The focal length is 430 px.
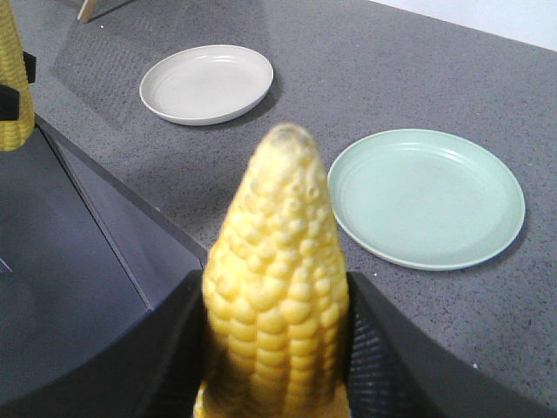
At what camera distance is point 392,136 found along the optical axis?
0.528 m

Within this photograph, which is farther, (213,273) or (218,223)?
(218,223)

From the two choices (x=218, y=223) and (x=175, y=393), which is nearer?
(x=175, y=393)

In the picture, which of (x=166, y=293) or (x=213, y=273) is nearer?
(x=213, y=273)

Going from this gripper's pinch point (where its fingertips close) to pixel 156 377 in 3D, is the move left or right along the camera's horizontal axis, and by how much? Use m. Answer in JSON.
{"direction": "left", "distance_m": 0.019}

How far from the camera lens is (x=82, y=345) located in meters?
1.103

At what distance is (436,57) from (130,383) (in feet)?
2.315

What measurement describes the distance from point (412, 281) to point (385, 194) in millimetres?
109

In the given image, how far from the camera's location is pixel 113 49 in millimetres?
796

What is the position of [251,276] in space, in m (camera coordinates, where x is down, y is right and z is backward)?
(0.018, -0.006, -0.092)

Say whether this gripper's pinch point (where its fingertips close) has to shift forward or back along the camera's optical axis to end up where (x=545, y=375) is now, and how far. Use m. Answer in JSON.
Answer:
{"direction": "forward", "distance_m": 0.221}

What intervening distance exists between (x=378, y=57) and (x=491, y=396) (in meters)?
0.685

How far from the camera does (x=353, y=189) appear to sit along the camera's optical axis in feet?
1.601

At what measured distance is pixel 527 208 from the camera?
1.505 ft

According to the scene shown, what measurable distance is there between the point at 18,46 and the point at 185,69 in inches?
16.70

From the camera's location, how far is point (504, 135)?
1.770 feet

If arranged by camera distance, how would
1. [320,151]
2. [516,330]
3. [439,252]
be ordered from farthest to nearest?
[320,151]
[439,252]
[516,330]

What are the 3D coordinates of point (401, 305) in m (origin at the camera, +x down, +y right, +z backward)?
(0.102, 0.112, -0.396)

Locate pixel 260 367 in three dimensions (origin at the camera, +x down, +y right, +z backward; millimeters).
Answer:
(38, -4, -95)

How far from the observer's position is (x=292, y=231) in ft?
0.296

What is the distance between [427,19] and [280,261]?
30.89 inches

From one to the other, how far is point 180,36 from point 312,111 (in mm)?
350

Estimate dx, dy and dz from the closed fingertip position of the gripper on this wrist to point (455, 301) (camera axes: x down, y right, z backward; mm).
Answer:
(68, 160, -272)

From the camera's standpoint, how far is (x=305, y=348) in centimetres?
9.4

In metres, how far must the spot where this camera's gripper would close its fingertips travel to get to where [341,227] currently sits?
0.343

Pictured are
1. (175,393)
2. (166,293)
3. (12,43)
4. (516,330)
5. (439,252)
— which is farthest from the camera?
(166,293)

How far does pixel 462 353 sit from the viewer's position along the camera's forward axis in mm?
362
